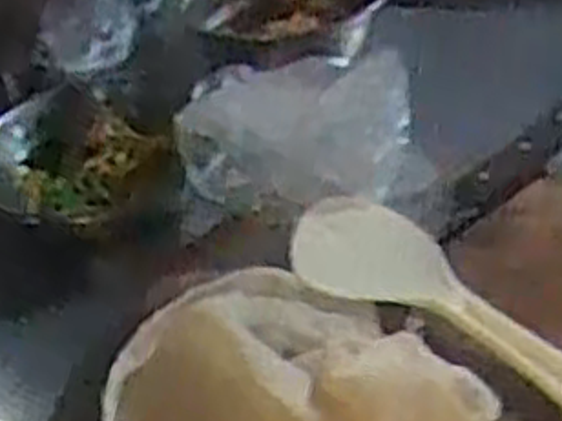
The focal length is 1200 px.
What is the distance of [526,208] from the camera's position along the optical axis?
0.799m

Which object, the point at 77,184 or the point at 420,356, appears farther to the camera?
the point at 77,184

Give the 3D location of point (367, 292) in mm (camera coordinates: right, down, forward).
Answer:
(53, 50, 731)

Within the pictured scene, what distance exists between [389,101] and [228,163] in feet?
0.410

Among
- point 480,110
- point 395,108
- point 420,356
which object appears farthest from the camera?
point 480,110

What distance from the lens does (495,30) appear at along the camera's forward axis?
1.170 meters

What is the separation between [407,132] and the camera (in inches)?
31.87

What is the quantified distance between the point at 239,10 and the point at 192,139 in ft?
0.784

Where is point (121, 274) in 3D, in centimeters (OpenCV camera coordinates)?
(-11.2, 4.5, 87.4)

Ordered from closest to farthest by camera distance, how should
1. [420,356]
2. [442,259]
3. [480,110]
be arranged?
[420,356], [442,259], [480,110]

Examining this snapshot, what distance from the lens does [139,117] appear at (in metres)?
0.978

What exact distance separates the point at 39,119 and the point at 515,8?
0.487 metres

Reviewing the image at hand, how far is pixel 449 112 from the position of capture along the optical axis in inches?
46.07

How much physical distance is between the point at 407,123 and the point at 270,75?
16.2 cm

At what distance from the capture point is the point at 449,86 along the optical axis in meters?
1.161

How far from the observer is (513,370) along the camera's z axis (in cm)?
65.1

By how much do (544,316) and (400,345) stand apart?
0.316ft

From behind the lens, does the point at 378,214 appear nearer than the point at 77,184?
Yes

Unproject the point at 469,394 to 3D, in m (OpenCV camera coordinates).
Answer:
(0.100, 0.098, 0.635)

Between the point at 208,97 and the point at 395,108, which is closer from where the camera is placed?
the point at 395,108

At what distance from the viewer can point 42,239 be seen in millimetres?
861

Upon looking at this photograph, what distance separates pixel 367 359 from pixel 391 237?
126mm

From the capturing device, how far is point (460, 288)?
0.700 m
